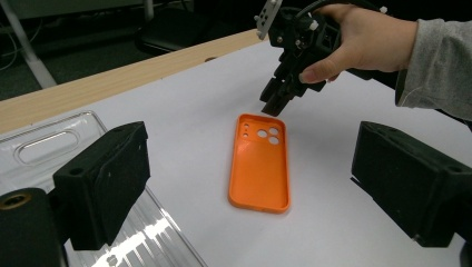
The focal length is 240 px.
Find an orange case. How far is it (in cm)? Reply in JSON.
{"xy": [259, 188], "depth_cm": 30.4}
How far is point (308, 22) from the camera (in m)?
0.254
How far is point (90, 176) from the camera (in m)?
0.062
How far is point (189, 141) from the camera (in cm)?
34.0
